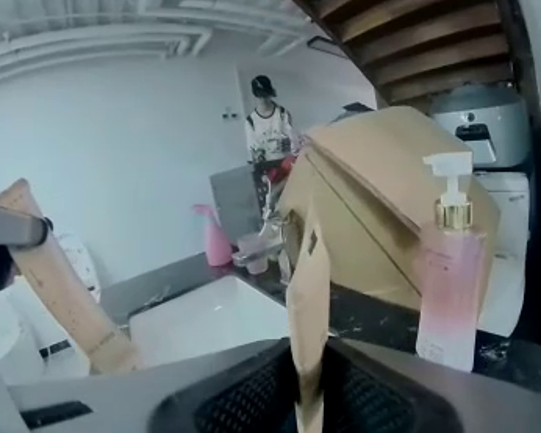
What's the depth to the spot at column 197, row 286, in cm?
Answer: 66cm.
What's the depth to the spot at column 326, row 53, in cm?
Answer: 321cm.
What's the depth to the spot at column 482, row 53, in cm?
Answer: 117cm.
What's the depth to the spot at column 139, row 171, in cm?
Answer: 228cm.
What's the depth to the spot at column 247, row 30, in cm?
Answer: 229cm.
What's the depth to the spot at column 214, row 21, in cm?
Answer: 197cm.
